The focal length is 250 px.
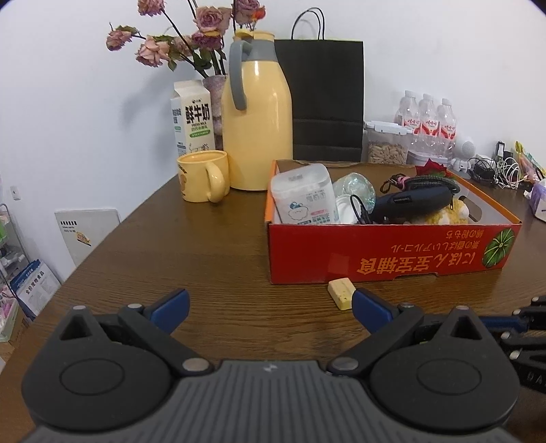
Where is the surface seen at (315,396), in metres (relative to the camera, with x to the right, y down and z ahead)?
(0.010, 0.037, 0.046)

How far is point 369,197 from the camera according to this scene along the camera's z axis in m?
0.34

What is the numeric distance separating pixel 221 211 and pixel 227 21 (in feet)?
1.31

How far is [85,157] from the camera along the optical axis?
2.456 feet

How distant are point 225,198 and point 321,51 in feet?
1.32

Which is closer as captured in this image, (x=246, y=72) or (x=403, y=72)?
(x=246, y=72)

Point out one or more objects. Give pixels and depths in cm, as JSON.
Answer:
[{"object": "dark pouch", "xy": [409, 201], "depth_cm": 27.7}, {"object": "yellow block", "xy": [340, 293], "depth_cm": 22.4}, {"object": "white tub", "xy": [303, 196], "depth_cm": 25.8}]

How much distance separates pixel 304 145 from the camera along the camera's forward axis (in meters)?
0.58

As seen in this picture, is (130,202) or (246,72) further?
(130,202)

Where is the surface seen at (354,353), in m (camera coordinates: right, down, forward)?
(0.024, 0.036, 0.064)

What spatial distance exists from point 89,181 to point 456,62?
1343mm

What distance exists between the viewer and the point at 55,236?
946mm

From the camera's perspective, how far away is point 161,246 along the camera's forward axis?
0.33 metres

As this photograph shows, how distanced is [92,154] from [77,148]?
0.09 metres

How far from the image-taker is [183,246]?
12.86 inches

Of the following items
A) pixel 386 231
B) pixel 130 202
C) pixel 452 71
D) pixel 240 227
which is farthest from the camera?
pixel 130 202

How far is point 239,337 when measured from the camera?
0.20m

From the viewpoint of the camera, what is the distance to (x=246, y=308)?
230mm
